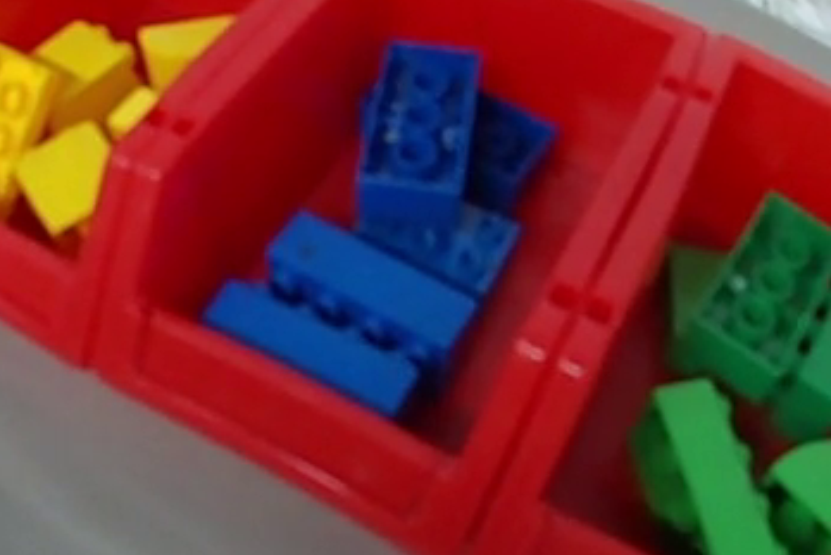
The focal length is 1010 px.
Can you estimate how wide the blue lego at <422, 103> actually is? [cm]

3.3 centimeters

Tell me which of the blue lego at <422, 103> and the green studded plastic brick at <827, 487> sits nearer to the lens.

The green studded plastic brick

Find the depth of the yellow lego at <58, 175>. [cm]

31.8 centimeters

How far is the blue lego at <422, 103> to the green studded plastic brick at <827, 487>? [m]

0.171 meters

